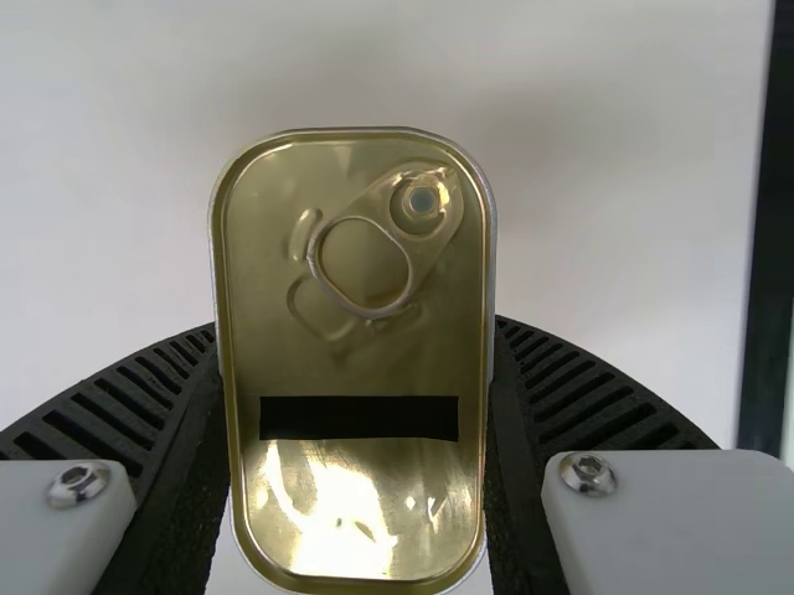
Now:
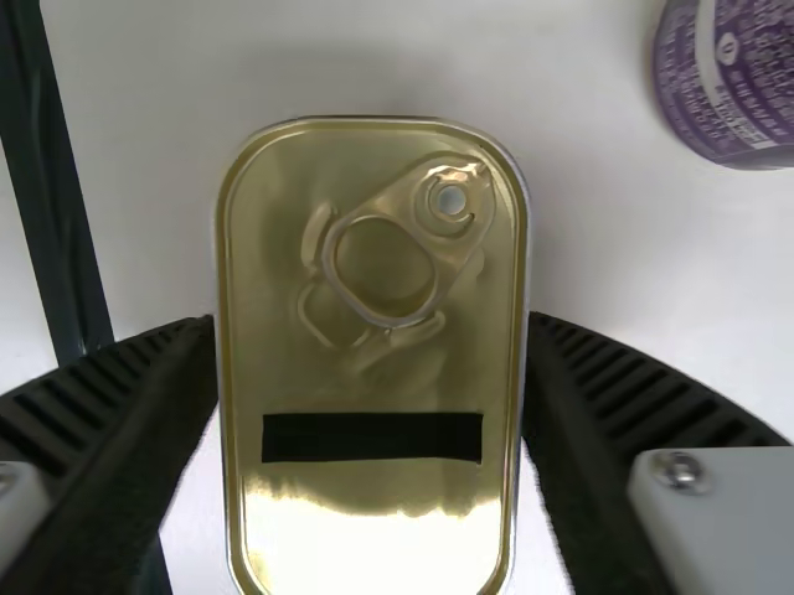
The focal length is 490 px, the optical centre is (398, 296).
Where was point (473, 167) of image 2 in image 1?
moved
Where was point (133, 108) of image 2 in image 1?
out of view
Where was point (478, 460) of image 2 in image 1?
moved
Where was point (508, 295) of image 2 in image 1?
moved
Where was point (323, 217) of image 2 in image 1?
moved
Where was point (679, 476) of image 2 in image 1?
on the gripper
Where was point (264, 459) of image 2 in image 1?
moved
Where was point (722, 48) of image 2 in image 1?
out of view
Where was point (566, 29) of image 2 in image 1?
out of view
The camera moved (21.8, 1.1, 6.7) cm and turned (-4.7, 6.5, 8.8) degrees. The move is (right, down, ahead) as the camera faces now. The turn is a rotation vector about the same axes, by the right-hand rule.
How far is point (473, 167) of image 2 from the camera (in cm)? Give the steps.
Same point in image 1: it moved, so can't triangulate
Estimated depth ≈ 8.9 cm
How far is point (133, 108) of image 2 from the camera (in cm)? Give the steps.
Same point in image 1: out of view, so can't triangulate
Estimated depth ≈ 13.0 cm
